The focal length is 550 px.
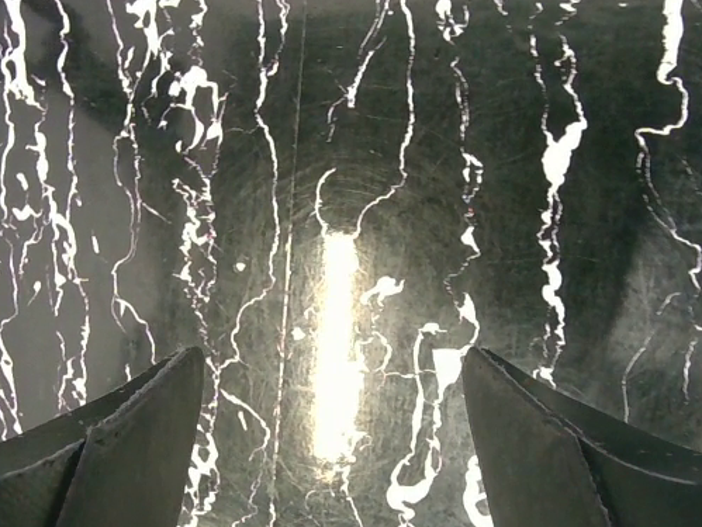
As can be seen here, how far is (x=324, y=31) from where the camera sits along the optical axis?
0.272 m

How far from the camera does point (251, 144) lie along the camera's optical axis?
29.2cm

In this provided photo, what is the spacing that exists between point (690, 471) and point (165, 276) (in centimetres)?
29.4

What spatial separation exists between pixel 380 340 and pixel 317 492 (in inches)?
3.83

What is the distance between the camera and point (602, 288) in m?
0.242

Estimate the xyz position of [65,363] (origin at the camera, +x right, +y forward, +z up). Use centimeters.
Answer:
(-18.8, 35.4, -6.6)

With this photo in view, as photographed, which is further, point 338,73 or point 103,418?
point 338,73

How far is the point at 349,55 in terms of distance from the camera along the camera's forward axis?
10.59 inches

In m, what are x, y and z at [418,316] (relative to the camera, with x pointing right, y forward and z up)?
(0.033, 0.271, -0.026)

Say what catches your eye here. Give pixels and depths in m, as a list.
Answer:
- bare marbled table (334, 158): 0.277 m

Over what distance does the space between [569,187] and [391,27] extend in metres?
0.110

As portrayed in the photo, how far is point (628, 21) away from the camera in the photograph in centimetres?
22.9

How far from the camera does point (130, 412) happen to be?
97 mm

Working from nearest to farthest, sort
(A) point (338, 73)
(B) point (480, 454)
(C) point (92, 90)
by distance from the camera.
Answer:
(B) point (480, 454), (A) point (338, 73), (C) point (92, 90)

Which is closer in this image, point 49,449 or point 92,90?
point 49,449

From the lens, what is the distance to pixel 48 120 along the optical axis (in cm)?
33.6

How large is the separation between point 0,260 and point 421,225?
28.7 centimetres

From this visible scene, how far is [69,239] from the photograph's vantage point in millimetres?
340
